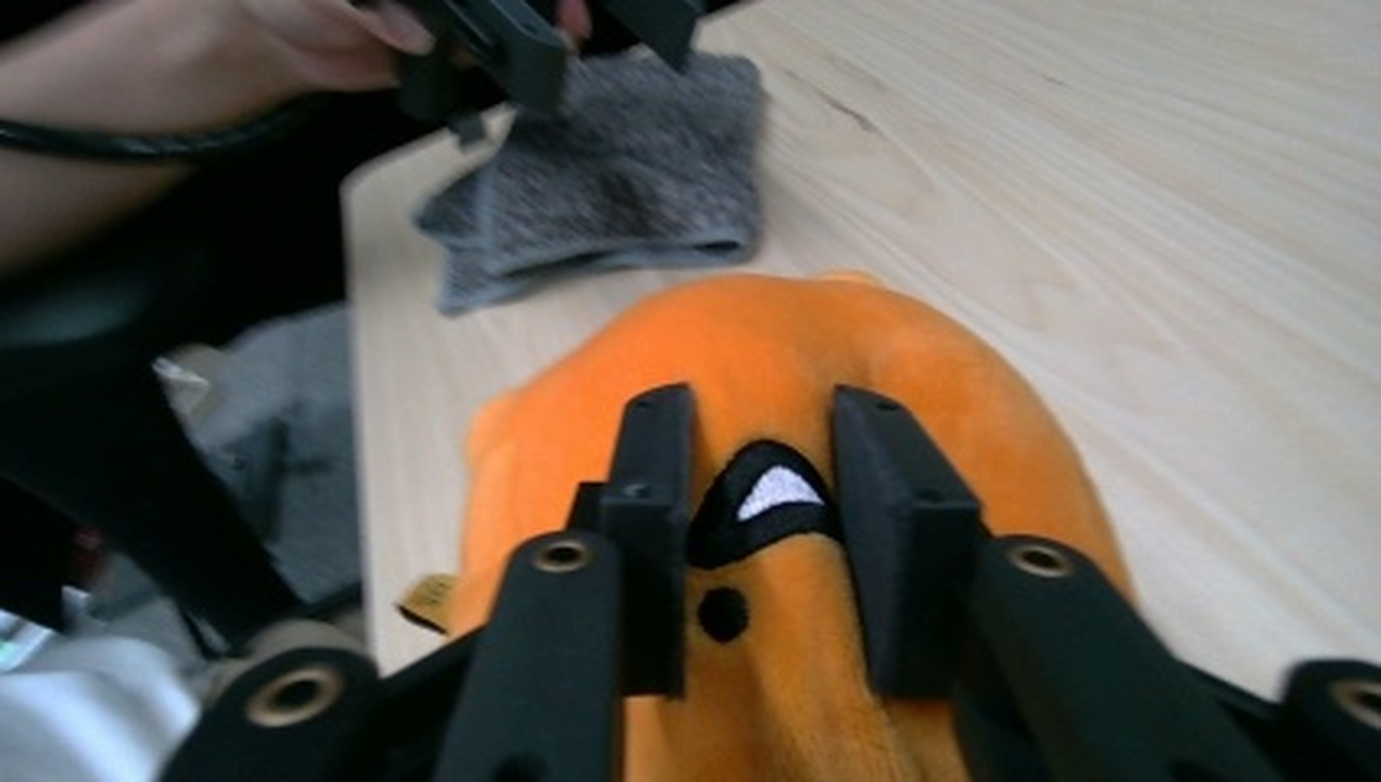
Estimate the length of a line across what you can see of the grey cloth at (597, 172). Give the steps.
True span ≈ 15.9 cm
Edges: (424, 203), (755, 145)
Apparent span = √((755 − 424)² + (203 − 145)²) = 336 px
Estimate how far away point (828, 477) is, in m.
0.088
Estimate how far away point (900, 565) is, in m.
0.068
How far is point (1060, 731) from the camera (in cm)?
4.8
